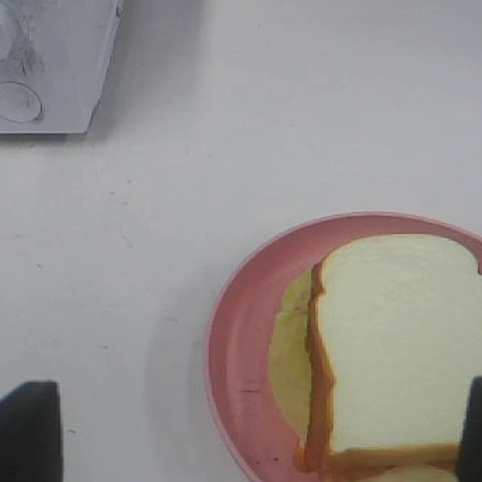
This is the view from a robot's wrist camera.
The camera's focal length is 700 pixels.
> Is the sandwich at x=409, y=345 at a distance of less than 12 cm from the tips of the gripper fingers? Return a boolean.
false
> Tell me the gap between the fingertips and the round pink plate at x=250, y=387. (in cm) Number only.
27.8
